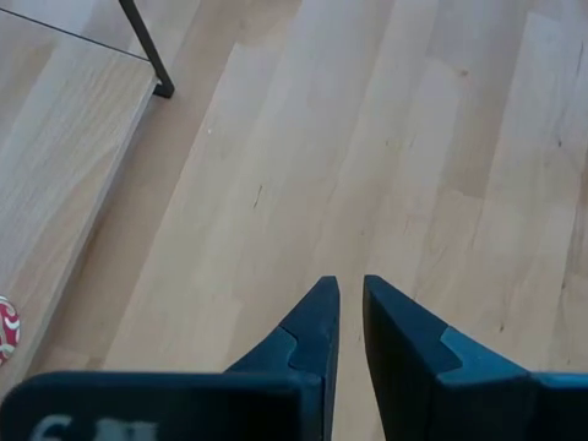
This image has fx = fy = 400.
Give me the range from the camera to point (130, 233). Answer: About 36.0 cm.
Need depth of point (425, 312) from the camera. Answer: It's 8.0 cm away.
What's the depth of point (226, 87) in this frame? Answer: I'd say 39.1 cm.
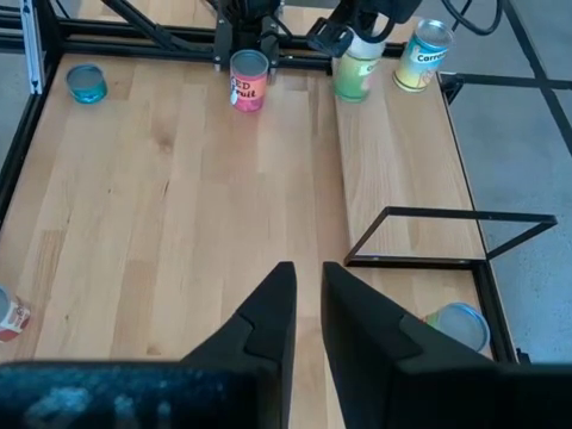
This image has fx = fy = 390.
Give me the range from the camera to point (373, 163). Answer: About 63.3 cm.
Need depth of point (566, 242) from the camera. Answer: It's 170.9 cm away.
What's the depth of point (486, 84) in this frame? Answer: I'd say 211.4 cm.
